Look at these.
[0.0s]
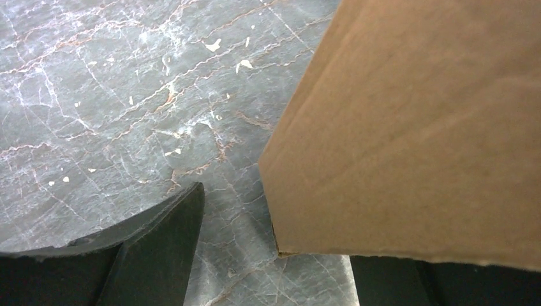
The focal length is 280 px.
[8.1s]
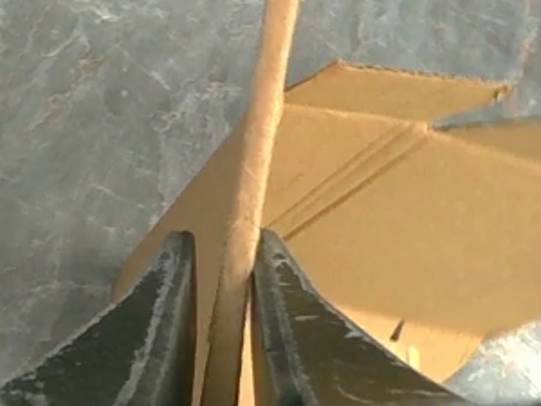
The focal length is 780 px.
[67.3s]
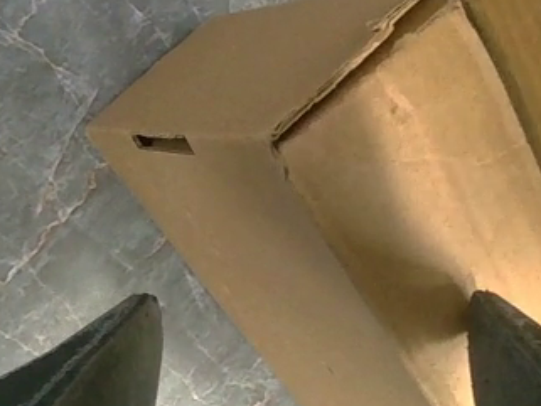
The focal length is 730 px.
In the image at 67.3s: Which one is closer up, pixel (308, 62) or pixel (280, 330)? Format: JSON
{"value": "pixel (308, 62)"}
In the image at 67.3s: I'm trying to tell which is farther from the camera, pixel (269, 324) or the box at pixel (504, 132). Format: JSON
{"value": "pixel (269, 324)"}
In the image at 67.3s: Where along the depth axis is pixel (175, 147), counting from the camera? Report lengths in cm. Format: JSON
{"value_cm": 15.6}
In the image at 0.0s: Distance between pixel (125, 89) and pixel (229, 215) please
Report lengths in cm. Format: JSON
{"value_cm": 10.0}
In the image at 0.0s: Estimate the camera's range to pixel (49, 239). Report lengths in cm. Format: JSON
{"value_cm": 14.0}
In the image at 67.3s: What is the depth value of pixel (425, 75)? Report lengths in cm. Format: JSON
{"value_cm": 13.2}
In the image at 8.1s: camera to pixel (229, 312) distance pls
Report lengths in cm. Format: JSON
{"value_cm": 12.2}
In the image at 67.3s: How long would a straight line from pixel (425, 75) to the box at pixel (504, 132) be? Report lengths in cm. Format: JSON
{"value_cm": 2.3}
